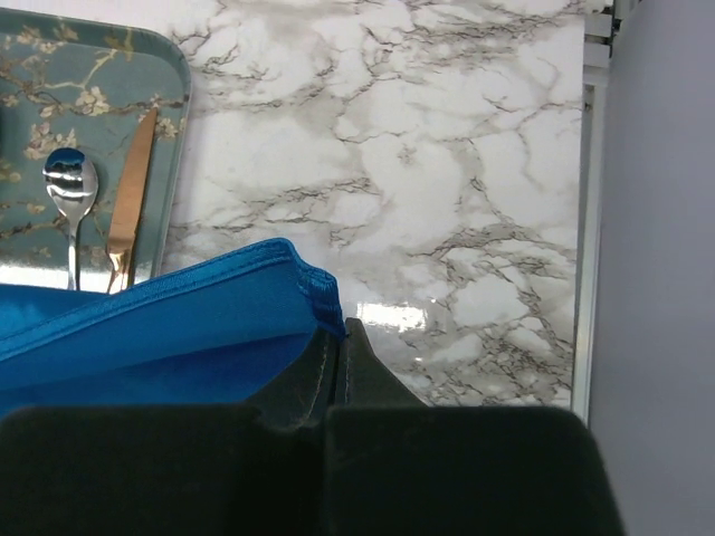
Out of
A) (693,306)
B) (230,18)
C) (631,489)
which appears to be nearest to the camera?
(693,306)

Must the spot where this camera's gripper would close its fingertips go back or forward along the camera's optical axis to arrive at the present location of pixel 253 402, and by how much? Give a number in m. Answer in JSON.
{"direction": "back", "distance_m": 0.070}

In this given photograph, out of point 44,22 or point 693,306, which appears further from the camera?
point 44,22

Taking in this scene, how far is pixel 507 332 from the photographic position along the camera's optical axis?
1.114 feet

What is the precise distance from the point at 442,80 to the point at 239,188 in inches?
7.37

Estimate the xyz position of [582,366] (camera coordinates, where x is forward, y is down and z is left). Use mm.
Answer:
(351, 78, -179)

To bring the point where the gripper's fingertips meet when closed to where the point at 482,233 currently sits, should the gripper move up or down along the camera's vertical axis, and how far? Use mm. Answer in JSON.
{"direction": "up", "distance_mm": 48}

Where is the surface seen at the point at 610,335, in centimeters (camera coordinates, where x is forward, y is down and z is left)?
(36.6, 5.5, -21.0)

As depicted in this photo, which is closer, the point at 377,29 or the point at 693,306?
the point at 693,306

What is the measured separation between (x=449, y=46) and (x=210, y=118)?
0.673 ft

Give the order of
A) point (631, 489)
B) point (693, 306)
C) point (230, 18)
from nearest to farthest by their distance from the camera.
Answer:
1. point (693, 306)
2. point (631, 489)
3. point (230, 18)

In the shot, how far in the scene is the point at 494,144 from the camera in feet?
1.17

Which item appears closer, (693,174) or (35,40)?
(693,174)

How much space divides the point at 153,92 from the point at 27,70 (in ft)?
0.32

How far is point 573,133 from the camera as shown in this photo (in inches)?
14.18

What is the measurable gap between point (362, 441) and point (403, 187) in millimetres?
327

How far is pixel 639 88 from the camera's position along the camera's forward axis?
0.37 meters

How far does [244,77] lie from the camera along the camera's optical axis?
0.35 m

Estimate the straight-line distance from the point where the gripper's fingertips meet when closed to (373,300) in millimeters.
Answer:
189

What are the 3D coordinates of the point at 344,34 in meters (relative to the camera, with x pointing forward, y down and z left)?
(0.360, -0.195, 0.013)

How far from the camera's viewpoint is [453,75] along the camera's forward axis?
361 mm

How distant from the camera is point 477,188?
351 millimetres

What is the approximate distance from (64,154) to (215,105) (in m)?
0.11

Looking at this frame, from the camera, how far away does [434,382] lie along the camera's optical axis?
1.091 feet

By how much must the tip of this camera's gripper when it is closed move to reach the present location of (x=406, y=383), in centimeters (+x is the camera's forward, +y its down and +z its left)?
(18.2, 6.6, -4.0)

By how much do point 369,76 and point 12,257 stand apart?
30.5 centimetres

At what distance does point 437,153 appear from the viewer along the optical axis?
0.35 m
